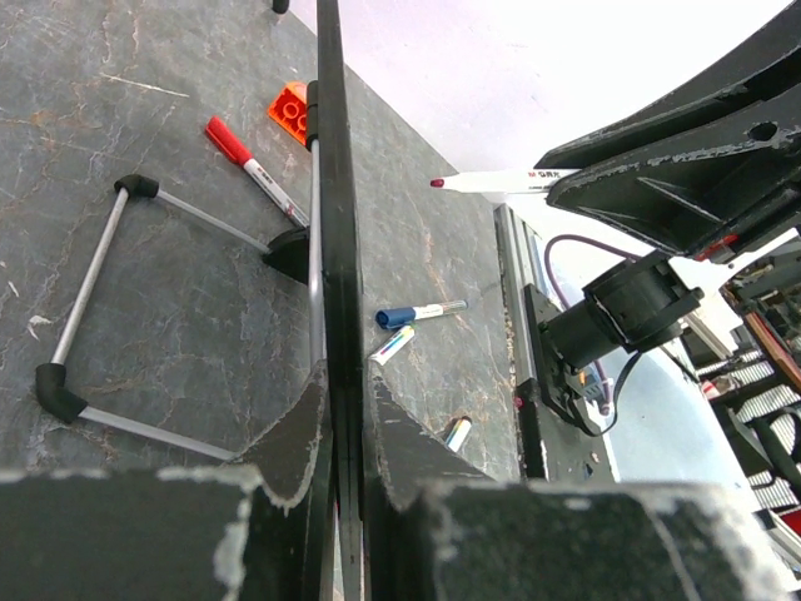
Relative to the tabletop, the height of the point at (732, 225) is 21.6 centimetres.
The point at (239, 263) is 0.0 centimetres above the tabletop.
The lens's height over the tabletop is 21.7 centimetres.
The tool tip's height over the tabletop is 12.6 centimetres.
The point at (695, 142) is 22.4 centimetres above the tabletop.
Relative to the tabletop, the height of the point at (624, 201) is 19.0 centimetres.
